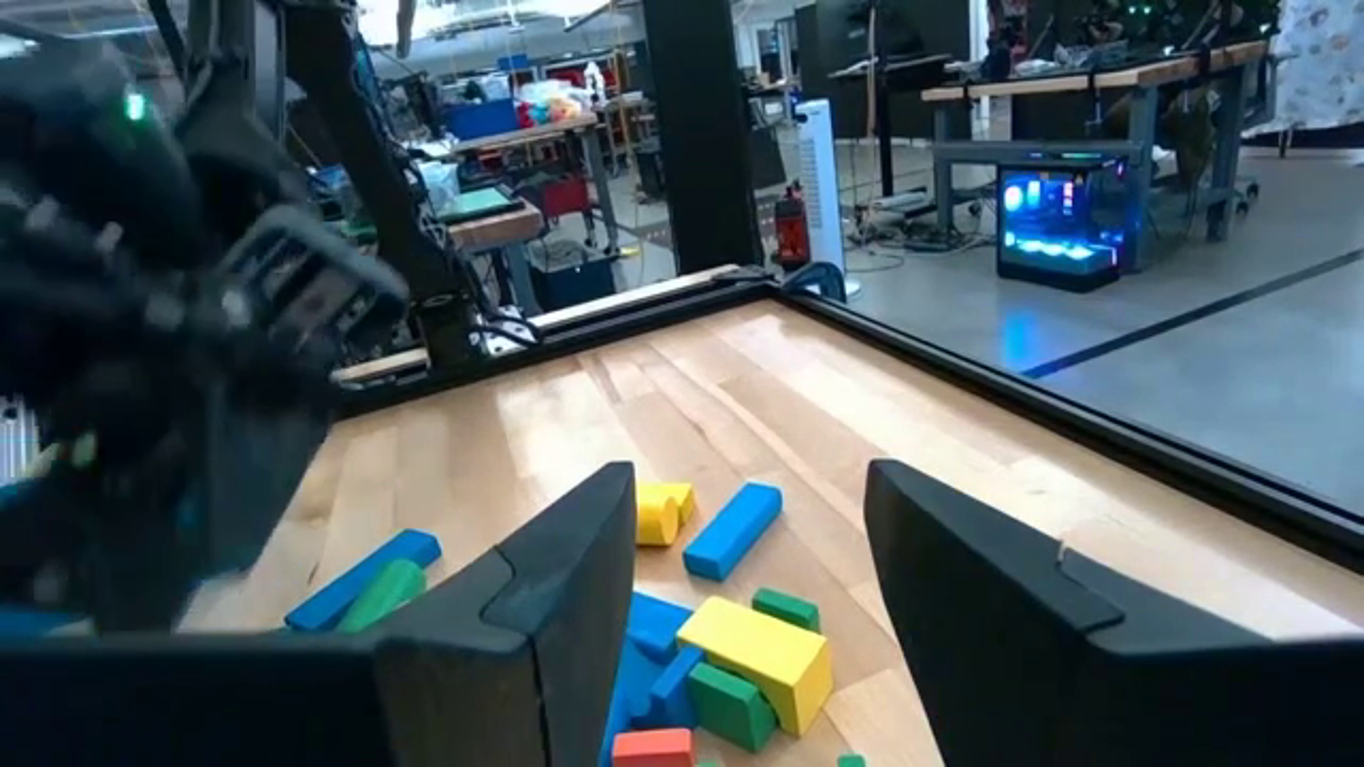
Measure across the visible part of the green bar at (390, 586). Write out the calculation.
Real span ≈ 4.9 cm
Edges: (341, 619), (420, 568)
Span in pixels = √((420 − 341)² + (619 − 568)²) = 94 px
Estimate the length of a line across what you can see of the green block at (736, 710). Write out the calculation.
Real span ≈ 3.8 cm
Edges: (689, 686), (774, 729)
Span in pixels = √((774 − 689)² + (729 − 686)²) = 95 px
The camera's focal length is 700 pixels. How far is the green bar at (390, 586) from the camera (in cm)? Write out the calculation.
Distance = focal length × real span / span in pixels = 700 × 4.9 / 94 = 36.5 cm
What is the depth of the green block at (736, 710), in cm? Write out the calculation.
Distance = focal length × real span / span in pixels = 700 × 3.8 / 95 = 28.0 cm
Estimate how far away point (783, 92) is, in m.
4.13
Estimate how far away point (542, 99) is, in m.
3.54
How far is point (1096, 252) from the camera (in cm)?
311.3
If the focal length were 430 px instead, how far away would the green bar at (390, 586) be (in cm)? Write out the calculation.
Distance = focal length × real span / span in pixels = 430 × 4.9 / 94 = 22.4 cm
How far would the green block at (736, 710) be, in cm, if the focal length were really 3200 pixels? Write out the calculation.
Distance = focal length × real span / span in pixels = 3200 × 3.8 / 95 = 128.0 cm
